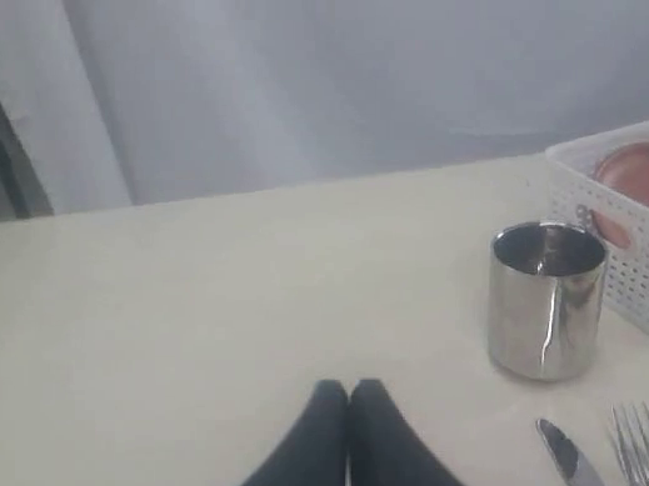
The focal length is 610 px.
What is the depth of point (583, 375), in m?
0.38
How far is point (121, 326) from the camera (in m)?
0.46
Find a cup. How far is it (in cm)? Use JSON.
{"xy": [545, 301], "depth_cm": 34.1}
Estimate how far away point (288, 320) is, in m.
0.46
